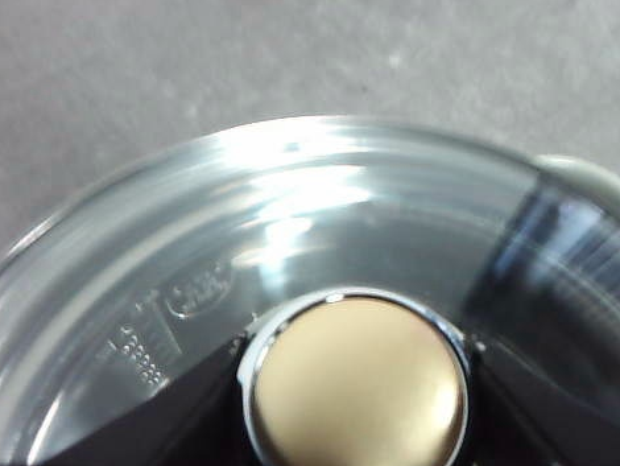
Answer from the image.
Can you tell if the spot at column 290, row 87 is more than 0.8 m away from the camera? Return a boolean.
false
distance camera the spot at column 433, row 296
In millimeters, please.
Approximately 198 mm.
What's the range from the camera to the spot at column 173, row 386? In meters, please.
Close to 0.10 m.
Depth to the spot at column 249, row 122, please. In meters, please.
Approximately 0.41 m.
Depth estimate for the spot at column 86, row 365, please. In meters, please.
It's 0.19 m away.
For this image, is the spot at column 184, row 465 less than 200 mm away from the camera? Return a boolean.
true
